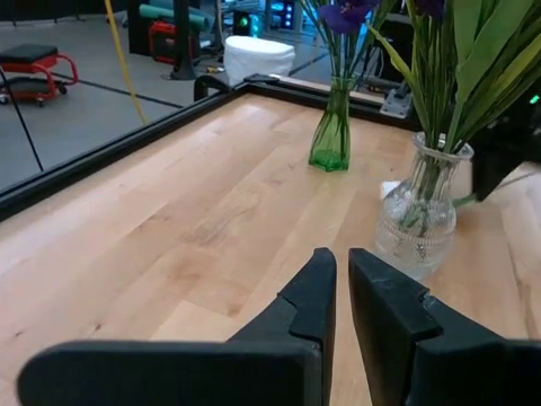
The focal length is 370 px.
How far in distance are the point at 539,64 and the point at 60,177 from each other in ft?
1.515

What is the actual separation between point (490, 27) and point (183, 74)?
397.1 cm

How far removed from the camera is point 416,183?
30.7 cm

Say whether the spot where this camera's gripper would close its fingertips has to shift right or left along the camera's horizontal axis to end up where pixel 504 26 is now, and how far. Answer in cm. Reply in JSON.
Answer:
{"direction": "right", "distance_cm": 10.7}

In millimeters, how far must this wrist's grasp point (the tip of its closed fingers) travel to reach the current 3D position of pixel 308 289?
34

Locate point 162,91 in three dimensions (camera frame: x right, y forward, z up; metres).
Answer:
(-0.975, 3.452, 1.016)

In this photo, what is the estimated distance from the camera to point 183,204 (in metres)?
0.424

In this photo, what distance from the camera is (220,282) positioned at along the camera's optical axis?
0.329 meters

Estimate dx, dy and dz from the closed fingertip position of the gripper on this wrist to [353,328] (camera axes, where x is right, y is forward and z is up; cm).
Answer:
(4.7, 18.5, -8.3)

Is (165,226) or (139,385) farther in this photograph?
(165,226)

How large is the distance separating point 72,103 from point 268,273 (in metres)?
3.177

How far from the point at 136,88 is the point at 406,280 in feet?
12.253

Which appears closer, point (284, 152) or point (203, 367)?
point (203, 367)

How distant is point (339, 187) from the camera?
0.485 meters

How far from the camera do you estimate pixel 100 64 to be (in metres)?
3.949

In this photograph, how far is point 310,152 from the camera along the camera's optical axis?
0.532 meters

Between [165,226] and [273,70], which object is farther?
[273,70]

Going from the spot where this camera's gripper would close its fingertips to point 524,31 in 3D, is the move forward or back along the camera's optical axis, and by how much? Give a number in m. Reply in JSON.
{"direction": "forward", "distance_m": 0.085}

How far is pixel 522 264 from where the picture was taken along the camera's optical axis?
1.228 feet

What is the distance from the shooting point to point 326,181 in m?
0.497

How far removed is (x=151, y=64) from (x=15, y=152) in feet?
7.315

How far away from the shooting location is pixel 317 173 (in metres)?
0.514

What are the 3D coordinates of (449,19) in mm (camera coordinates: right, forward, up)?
(112, 219, 115)

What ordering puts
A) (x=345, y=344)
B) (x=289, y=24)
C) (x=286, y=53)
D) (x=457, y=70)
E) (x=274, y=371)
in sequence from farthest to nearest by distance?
(x=289, y=24) → (x=286, y=53) → (x=345, y=344) → (x=457, y=70) → (x=274, y=371)

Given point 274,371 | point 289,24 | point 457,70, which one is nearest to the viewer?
point 274,371

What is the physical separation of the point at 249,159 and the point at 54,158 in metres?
2.124

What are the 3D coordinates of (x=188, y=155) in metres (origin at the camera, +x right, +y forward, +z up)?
(-0.114, 0.528, 0.067)
